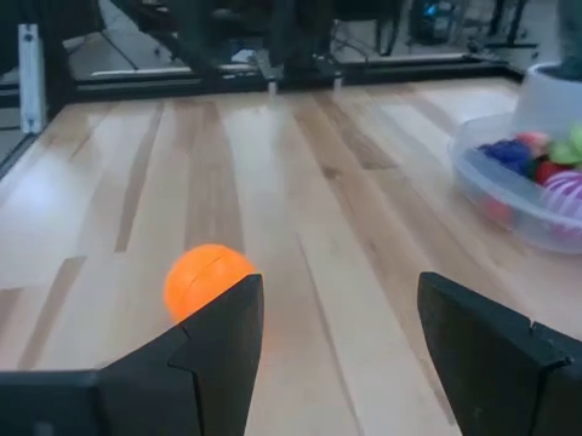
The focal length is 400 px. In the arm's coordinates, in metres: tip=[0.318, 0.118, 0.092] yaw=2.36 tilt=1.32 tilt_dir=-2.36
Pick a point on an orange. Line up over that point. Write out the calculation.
Orange: pixel (210, 268)
Spot straight below the gripper: below the picture
Offset right in the picture ≈ -0.058 m
Offset up in the picture ≈ 0.077 m
Picture right, in the arm's axes = (cos(yaw), sin(yaw)) = (cos(2.36), sin(2.36)) = (-0.710, 0.704)
Picture up, in the arm's axes = (-sin(yaw), cos(yaw)) = (-0.704, -0.710)
Move = offset right · picture right + offset up · picture up = -0.058 · (-0.710, 0.704) + 0.077 · (-0.704, -0.710) = (-0.013, -0.096) m
Goal = tip + move = (0.318, 0.118) + (-0.013, -0.096) = (0.305, 0.022) m
Length of the move = √((-0.013)² + (-0.096)²) = 0.097 m
Lined up already (within 0.02 m)? 0.097 ≥ 0.02, so no
